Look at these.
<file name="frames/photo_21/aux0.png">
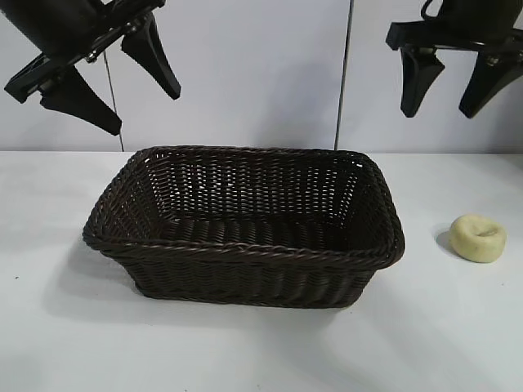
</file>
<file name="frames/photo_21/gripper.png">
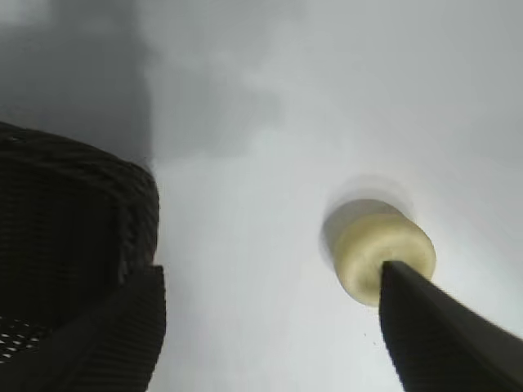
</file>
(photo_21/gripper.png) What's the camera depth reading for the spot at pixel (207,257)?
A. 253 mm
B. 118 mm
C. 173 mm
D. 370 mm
A. 253 mm

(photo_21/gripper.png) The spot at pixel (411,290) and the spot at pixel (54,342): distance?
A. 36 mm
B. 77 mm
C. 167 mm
B. 77 mm

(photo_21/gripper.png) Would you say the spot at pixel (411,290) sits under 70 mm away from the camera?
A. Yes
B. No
B. No

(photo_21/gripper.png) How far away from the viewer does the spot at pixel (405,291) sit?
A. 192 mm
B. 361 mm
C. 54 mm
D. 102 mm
D. 102 mm

